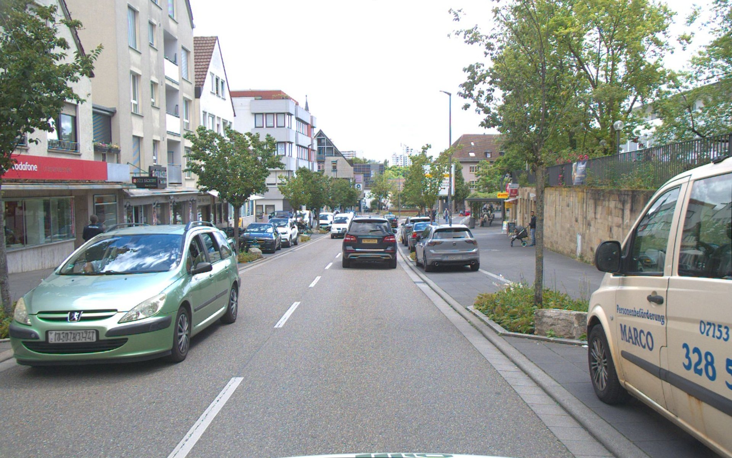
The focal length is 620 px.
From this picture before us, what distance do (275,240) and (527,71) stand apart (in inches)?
847

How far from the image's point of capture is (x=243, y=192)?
2546 centimetres

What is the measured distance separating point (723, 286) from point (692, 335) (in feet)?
1.57

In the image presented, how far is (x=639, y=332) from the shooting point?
4.54 metres

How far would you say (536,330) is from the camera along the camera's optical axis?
856 cm

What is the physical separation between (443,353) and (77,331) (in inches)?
160

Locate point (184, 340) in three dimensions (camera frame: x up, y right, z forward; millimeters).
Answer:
(-1252, -2139, 7027)

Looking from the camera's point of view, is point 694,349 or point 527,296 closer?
point 694,349

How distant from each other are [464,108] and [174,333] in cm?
602

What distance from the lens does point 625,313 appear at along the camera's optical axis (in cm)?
487

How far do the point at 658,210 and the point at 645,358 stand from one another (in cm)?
104

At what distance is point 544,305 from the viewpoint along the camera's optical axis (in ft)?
32.9

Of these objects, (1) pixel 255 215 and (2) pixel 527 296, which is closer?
(2) pixel 527 296

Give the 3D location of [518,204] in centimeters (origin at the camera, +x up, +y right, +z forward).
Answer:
(136, 1004, 4216)

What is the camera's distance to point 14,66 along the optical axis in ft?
28.9

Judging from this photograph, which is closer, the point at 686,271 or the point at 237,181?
the point at 686,271

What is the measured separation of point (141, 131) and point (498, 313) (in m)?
23.4

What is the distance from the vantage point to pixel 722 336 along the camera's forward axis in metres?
3.29

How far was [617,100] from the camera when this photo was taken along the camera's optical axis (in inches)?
1276

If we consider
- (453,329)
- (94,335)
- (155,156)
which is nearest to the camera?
(94,335)

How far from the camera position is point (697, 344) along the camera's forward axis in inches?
140

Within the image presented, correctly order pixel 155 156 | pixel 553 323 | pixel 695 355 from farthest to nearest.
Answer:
pixel 155 156
pixel 553 323
pixel 695 355

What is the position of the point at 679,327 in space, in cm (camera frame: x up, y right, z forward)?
(-60, 192, 383)
